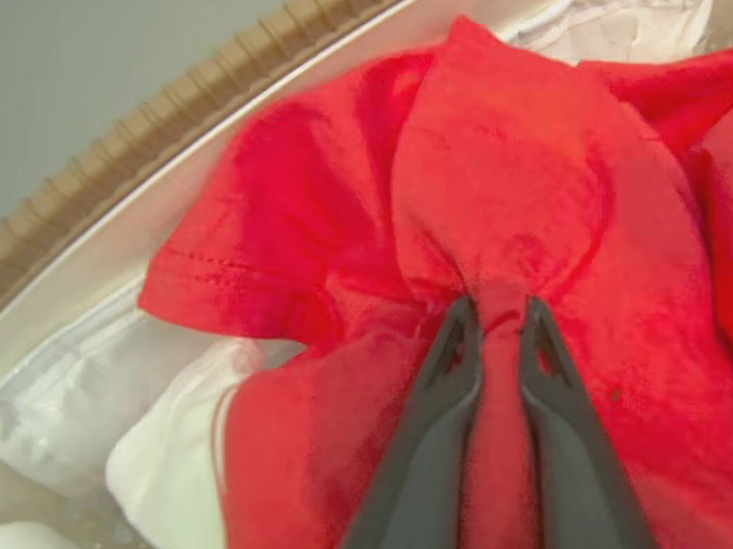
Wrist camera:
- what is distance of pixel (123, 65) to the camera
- about 12.5 inches
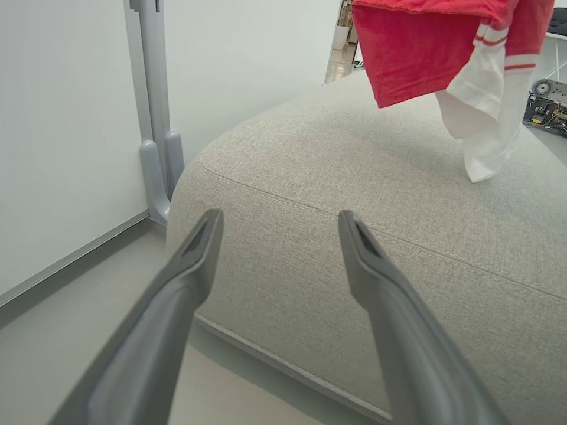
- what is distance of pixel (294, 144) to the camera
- about 13.7 inches
